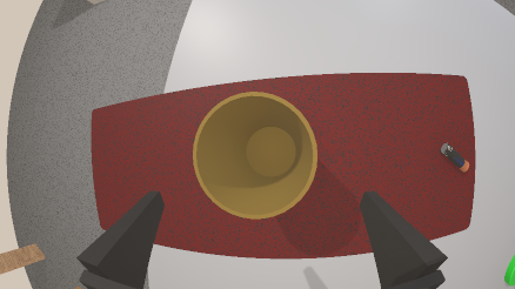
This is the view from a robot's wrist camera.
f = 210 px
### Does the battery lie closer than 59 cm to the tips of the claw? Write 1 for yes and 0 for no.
1

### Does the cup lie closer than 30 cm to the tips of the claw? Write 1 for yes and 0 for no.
1

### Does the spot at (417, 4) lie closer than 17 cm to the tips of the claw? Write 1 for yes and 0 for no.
0

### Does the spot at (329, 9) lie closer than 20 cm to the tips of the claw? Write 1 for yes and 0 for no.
0

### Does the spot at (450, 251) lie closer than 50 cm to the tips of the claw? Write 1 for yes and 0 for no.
1

